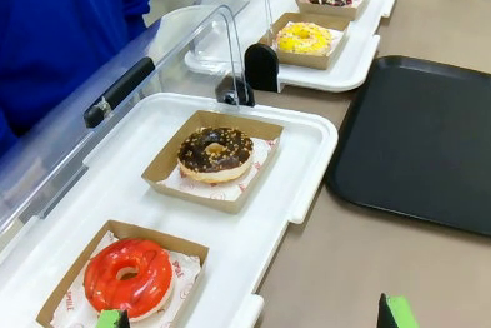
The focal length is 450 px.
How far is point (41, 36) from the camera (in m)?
0.630
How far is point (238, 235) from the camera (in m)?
0.496
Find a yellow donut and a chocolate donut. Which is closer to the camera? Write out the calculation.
Yellow donut: pixel (299, 38), depth ≈ 74.0 cm
Chocolate donut: pixel (215, 154), depth ≈ 56.0 cm
Comparison: 56.0 < 74.0
Closer: chocolate donut
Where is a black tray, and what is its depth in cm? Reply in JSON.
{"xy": [435, 145], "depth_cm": 55.7}
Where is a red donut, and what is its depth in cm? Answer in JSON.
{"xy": [129, 277], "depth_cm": 43.8}
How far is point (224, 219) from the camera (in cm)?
51.4
